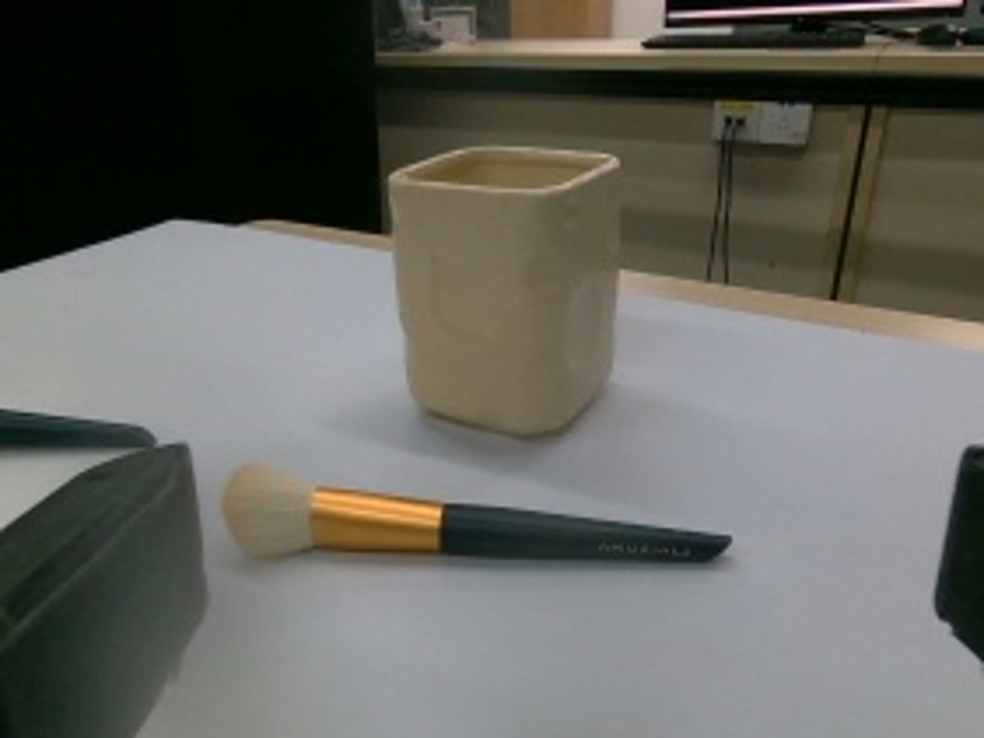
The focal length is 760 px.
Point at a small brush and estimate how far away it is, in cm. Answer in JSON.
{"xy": [285, 515], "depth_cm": 26.1}
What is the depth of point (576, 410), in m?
0.337
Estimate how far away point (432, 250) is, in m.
0.306
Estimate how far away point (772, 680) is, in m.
0.214
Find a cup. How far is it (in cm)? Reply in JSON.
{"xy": [502, 208], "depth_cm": 28.3}
